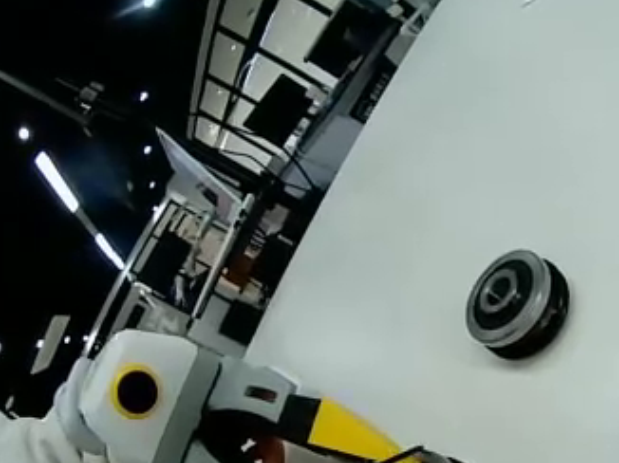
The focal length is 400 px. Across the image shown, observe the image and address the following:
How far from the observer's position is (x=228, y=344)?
3788 mm

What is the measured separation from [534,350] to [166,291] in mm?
3796

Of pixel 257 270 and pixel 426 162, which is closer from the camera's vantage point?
pixel 426 162

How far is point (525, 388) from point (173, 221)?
5.81m

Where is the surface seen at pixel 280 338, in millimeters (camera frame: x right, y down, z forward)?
(-37, 129, 476)

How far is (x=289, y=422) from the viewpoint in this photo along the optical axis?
6.36 inches

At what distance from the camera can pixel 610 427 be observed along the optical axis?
0.08 metres

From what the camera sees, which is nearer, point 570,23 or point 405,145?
point 570,23

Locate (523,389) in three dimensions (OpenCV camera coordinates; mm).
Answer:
(79, 57, 125)

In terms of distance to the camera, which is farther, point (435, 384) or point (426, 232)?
point (426, 232)

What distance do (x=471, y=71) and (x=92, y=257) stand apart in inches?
208.50

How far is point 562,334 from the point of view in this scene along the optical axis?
0.12 m

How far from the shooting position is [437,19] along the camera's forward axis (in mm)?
817

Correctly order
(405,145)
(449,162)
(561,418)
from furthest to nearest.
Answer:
(405,145)
(449,162)
(561,418)

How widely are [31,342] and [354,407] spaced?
540.0 centimetres

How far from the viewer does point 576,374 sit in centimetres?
10.7

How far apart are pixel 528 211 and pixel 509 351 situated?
8.3cm

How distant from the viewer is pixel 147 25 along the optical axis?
3328 mm

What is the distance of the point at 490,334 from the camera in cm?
13.6

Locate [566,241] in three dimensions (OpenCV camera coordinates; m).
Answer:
(0.108, 0.001, 0.146)

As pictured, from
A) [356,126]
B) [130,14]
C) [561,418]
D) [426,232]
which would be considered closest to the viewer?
[561,418]

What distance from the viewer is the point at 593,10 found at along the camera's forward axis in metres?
0.22

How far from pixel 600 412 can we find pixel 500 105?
25.4 centimetres
